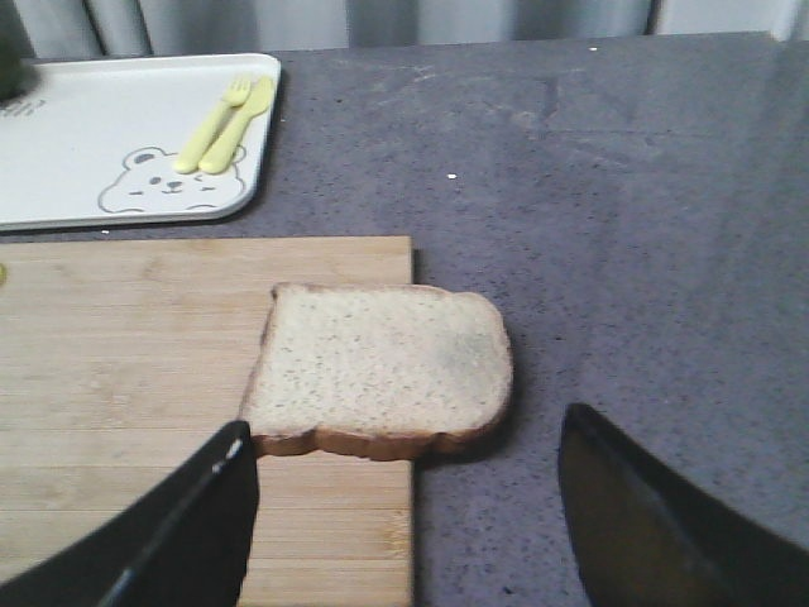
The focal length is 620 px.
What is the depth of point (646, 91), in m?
0.582
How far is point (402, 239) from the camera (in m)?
0.421
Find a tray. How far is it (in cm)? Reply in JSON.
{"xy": [99, 129], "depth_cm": 56.8}
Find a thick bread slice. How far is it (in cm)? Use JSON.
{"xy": [369, 372], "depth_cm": 32.2}
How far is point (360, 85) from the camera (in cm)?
61.7
